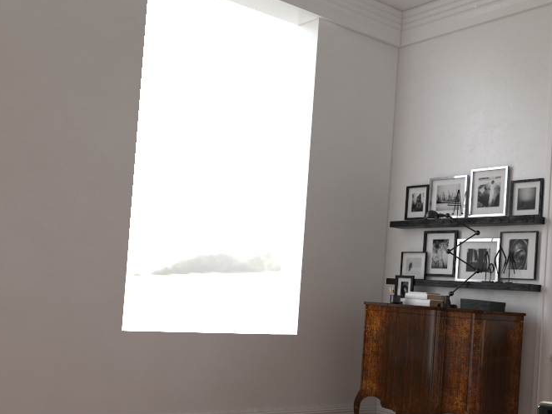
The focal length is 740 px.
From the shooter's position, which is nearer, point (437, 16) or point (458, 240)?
point (458, 240)

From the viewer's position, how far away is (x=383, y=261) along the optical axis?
6972 millimetres

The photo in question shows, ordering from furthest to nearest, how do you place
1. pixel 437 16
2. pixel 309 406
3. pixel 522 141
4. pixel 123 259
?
pixel 437 16 > pixel 309 406 > pixel 522 141 > pixel 123 259

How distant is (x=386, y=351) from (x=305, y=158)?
182 cm

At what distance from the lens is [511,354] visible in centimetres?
549

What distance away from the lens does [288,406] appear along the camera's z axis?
621 centimetres

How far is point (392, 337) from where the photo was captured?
584 centimetres

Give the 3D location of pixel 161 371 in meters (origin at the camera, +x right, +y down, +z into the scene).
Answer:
(-0.86, 1.24, 5.50)

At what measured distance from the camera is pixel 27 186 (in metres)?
4.98

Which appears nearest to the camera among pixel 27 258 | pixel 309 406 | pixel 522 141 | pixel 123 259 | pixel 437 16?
pixel 27 258

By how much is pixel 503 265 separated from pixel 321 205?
1643 mm

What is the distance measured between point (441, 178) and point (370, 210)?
75 centimetres

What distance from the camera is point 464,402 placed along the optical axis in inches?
207

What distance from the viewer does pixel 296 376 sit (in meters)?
6.28

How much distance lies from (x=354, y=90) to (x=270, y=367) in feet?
8.62

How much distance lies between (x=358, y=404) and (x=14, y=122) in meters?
3.47

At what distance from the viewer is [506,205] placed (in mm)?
5947

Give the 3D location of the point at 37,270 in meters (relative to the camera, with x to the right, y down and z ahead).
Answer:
(-1.60, 0.43, 4.98)

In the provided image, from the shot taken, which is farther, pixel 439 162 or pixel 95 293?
pixel 439 162

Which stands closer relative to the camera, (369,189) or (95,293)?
(95,293)

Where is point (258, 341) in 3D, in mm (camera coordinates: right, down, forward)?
(-145, 1109, 6050)

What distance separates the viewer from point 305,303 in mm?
6370

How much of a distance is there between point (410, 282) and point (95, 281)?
108 inches
